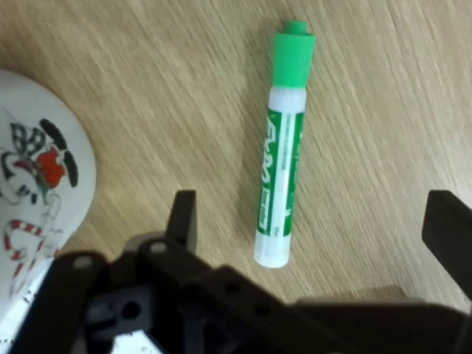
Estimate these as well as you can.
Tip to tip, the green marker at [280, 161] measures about 11.4 cm.
